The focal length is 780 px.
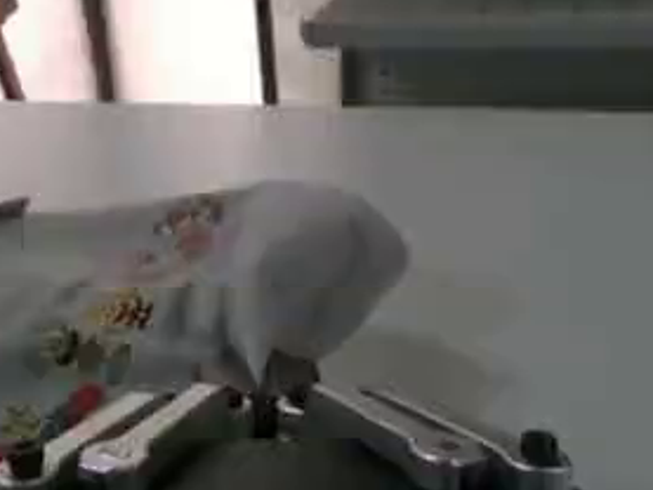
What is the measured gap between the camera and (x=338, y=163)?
18.16 inches

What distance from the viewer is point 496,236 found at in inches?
14.55

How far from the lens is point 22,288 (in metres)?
0.310

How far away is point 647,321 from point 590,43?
765mm

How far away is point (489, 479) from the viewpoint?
5.56 inches

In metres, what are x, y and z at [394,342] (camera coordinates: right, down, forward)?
(0.024, 0.036, 0.299)

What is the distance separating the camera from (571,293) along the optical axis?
32.5cm

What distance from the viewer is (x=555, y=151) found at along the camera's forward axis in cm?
45.6

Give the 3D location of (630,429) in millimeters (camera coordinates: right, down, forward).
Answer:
(91, 56, 252)

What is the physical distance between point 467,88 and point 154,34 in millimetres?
794

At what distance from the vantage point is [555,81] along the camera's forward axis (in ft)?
4.483

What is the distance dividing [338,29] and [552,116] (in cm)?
60.6

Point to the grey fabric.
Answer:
[286,267]

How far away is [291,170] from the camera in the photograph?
45.4 cm

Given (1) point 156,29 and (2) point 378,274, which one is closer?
(2) point 378,274

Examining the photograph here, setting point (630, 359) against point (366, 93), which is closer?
point (630, 359)

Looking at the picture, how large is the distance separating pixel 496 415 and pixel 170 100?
1.711 meters

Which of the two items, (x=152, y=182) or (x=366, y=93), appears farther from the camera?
(x=366, y=93)
